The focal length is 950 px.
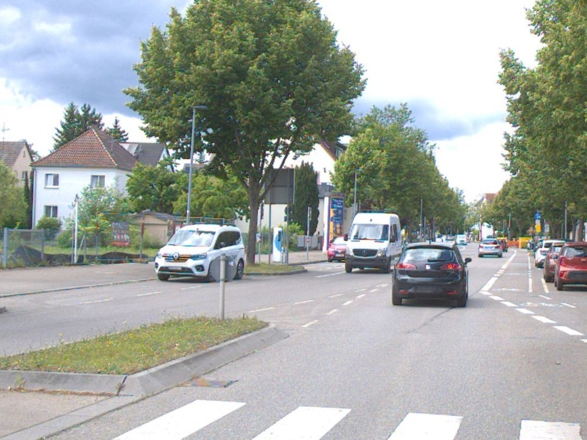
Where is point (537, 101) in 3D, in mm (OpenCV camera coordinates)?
(8017, -3732, 30779)

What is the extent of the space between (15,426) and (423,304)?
48.8 feet

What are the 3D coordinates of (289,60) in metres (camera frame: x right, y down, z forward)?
(-0.13, -5.89, 37.23)

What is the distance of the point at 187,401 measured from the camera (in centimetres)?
883

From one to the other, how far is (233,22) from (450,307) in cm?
1973

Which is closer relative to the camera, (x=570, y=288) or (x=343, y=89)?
(x=570, y=288)

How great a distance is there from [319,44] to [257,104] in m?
3.85

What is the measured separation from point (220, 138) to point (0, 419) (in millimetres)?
32108

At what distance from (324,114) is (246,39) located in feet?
17.1

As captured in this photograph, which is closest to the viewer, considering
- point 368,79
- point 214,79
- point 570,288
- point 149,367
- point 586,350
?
point 149,367

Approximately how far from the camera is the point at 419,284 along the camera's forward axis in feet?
68.5

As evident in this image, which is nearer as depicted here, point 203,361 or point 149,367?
point 149,367

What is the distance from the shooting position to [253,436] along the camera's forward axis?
7.37 metres

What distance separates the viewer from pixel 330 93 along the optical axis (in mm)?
37808

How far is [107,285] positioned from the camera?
2826cm

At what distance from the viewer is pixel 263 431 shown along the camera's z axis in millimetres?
7538

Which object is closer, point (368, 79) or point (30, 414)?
point (30, 414)

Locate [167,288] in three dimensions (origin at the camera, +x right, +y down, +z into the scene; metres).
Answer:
(-3.61, 1.87, 27.74)

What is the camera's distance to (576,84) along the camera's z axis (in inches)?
1173

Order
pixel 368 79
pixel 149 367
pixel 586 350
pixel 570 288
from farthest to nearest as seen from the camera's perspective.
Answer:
pixel 368 79
pixel 570 288
pixel 586 350
pixel 149 367

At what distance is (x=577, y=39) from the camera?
99.9ft

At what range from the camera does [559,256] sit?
3101cm

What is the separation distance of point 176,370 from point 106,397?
1261mm
